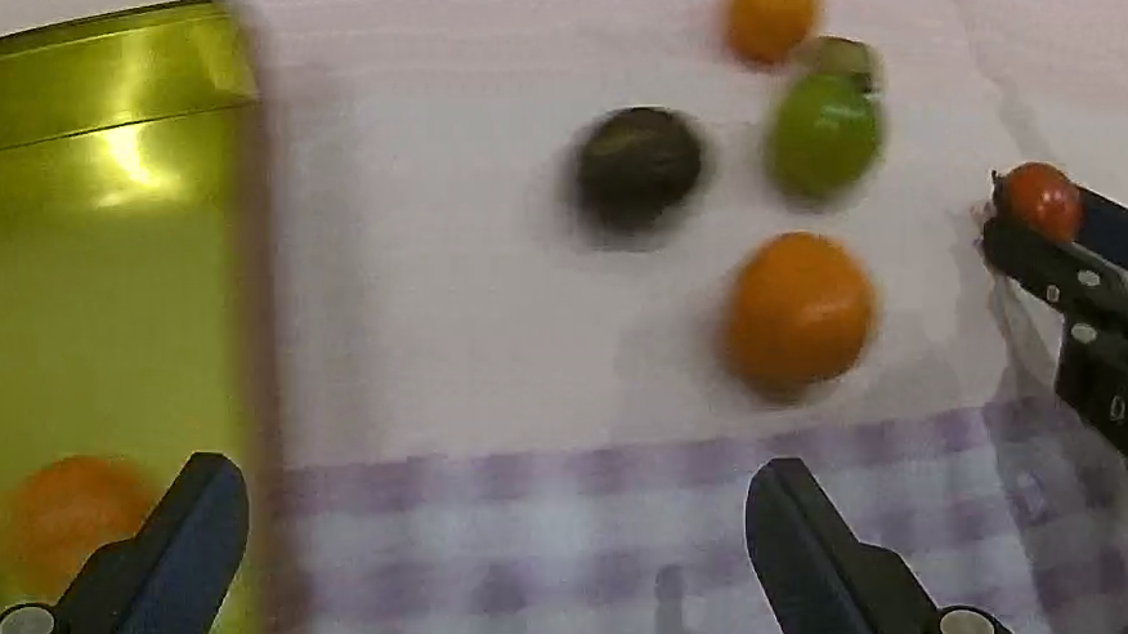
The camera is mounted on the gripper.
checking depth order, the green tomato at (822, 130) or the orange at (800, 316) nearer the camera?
the orange
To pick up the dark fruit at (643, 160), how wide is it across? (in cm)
3.8 cm
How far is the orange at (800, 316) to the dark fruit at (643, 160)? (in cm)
5.7 cm
